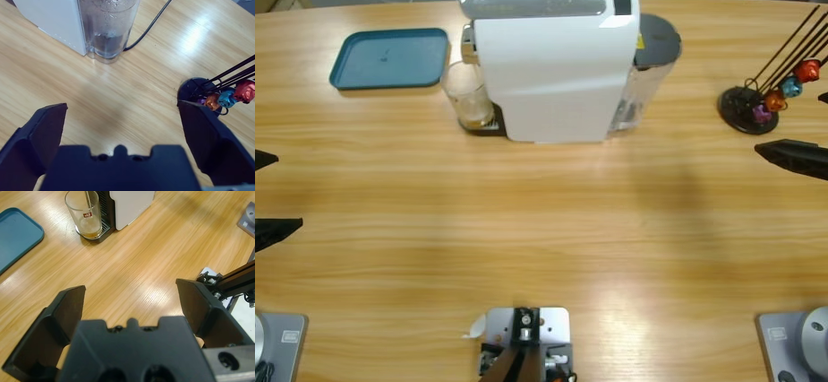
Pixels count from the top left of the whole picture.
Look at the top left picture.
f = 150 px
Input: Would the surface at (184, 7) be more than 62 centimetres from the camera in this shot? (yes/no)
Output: No
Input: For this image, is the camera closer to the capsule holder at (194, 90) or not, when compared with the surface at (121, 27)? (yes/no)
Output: No
